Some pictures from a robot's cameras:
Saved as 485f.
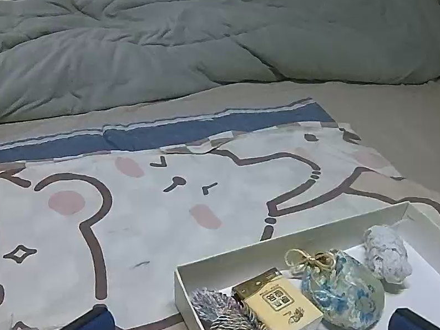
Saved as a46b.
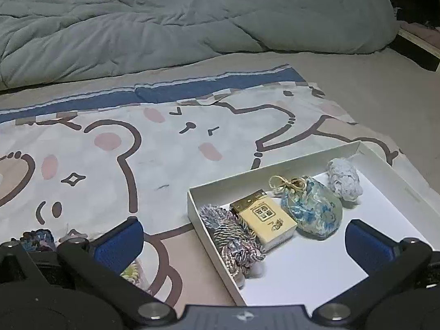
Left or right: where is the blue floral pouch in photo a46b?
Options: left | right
right
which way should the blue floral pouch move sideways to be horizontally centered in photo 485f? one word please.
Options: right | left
left
